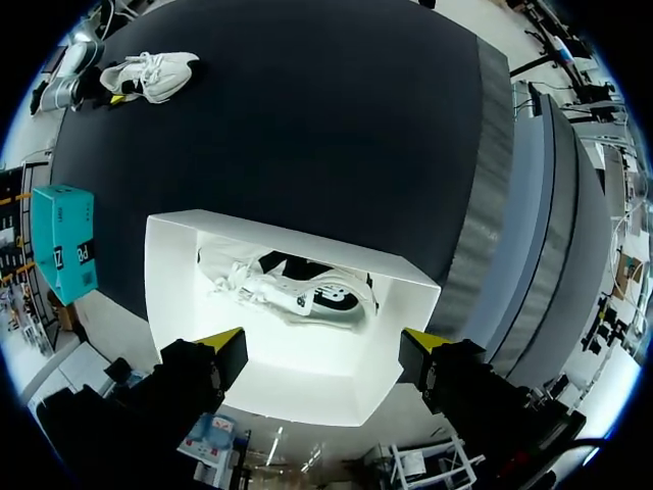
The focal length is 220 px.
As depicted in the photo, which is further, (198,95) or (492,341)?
(492,341)

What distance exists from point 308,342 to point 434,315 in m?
0.270

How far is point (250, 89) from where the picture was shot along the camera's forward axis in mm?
287

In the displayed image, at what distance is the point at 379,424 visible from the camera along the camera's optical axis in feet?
5.309

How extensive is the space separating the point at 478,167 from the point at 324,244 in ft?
1.148

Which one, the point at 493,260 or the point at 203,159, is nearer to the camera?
the point at 203,159

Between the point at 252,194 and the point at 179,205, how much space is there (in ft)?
0.508

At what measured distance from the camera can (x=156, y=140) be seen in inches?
11.67

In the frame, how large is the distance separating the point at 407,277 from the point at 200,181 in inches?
14.32

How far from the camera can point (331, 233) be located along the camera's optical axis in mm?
355

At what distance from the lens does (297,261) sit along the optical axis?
303 mm

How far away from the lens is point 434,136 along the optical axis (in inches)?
12.46

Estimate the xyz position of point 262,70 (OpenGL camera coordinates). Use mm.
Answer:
(-112, 326, -278)

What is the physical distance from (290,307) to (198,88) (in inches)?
17.51

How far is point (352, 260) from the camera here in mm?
241

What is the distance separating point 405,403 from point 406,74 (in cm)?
225.0

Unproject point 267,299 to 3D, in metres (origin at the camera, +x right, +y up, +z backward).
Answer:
(-0.080, -0.069, -0.292)

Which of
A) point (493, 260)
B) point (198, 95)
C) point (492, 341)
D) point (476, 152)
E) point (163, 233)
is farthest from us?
point (492, 341)

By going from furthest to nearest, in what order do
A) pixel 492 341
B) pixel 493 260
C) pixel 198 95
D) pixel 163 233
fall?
1. pixel 492 341
2. pixel 493 260
3. pixel 198 95
4. pixel 163 233

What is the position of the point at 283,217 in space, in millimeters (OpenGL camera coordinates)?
(-68, 53, -346)

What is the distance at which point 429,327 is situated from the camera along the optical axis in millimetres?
412

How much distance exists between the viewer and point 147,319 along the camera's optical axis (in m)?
0.390
